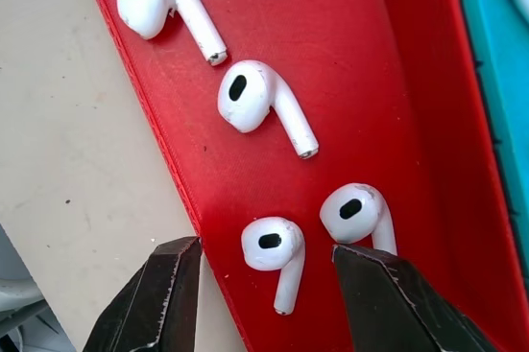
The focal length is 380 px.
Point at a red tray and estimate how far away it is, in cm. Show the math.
Location: (380, 75)
Endpoints: (192, 220), (491, 148)
Apparent size = sqrt((491 - 192)**2 + (220 - 148)**2) = 308 px
Real size ~ 7.8 cm
Distance from the camera = focal length * real size / apparent size = 380 * 7.8 / 308 = 9.6 cm
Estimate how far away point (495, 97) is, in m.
0.081
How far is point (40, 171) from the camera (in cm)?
11.9
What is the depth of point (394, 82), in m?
0.103
